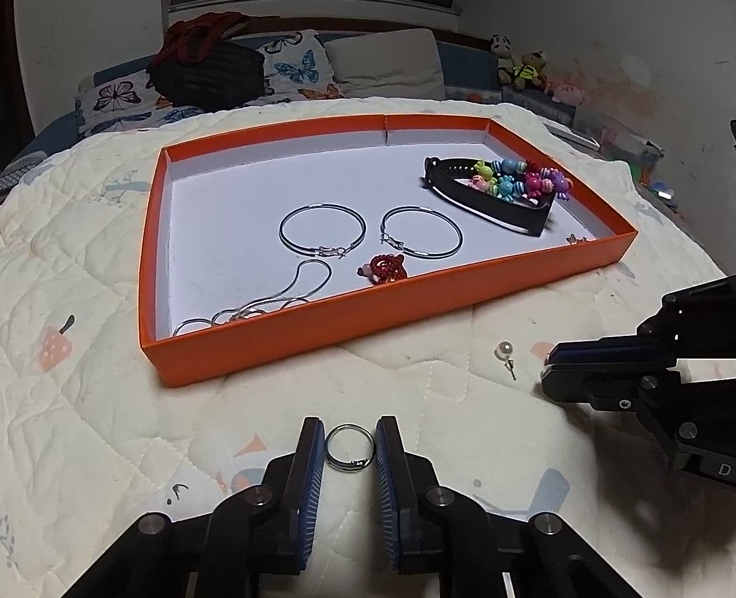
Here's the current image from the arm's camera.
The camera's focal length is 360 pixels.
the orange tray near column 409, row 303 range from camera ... 15.1 centimetres
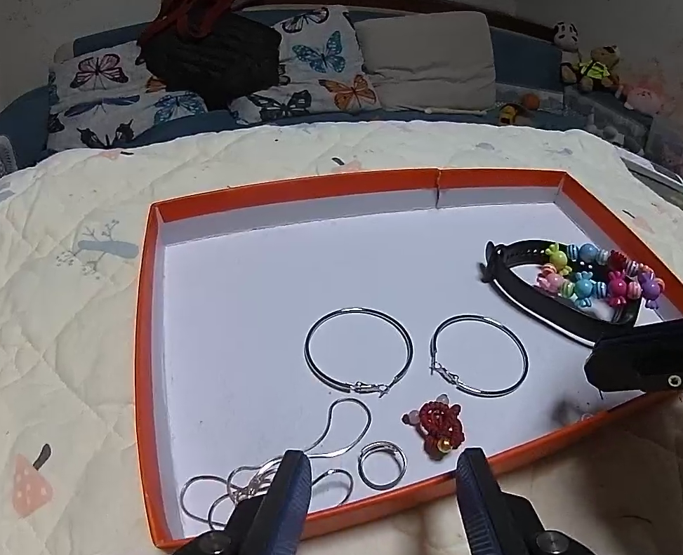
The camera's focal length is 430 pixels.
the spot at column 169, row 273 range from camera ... 24.1 centimetres
